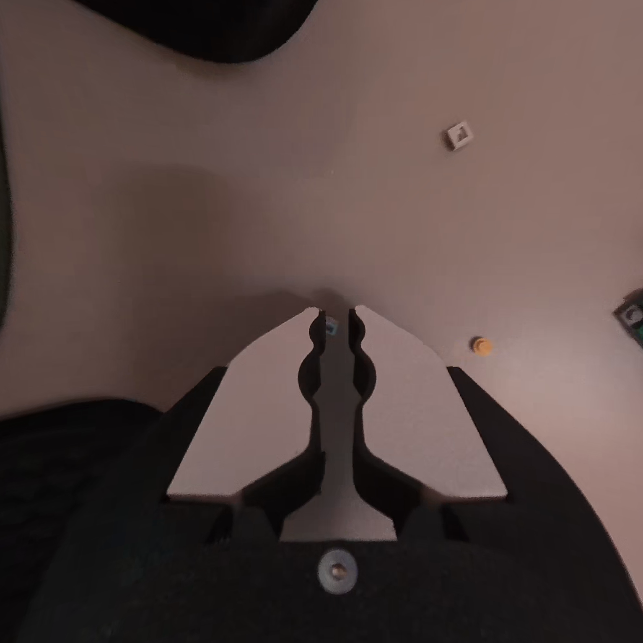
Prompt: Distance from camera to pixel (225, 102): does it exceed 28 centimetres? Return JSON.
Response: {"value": false}

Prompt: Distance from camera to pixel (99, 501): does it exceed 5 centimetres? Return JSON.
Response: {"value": true}

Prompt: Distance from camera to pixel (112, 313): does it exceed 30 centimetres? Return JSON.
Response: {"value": false}

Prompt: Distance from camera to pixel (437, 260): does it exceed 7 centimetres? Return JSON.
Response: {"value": true}

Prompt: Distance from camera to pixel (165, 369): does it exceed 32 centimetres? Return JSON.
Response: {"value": false}

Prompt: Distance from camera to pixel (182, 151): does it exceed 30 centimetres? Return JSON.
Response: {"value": false}

